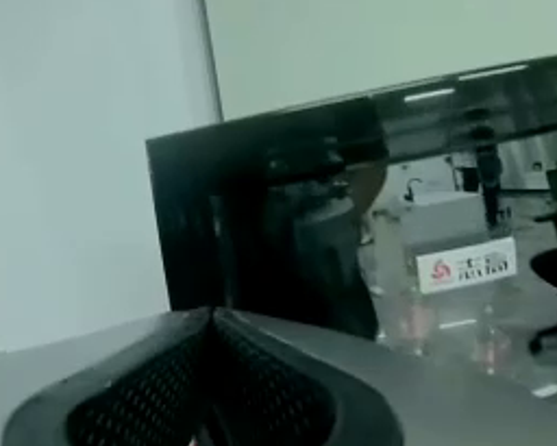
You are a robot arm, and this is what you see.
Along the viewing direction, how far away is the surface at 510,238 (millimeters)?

180

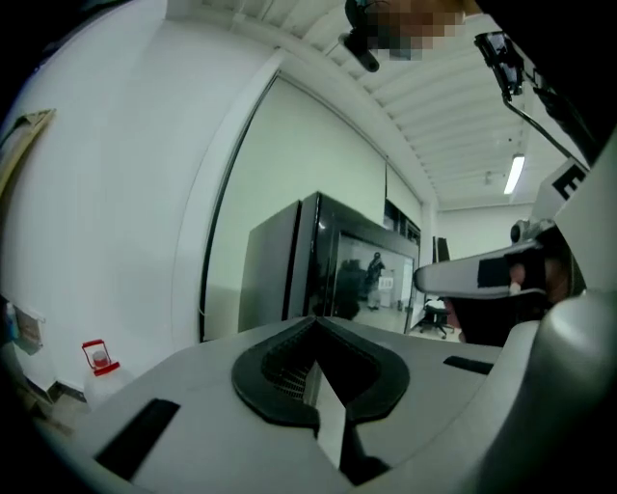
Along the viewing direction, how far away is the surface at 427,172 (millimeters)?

2239

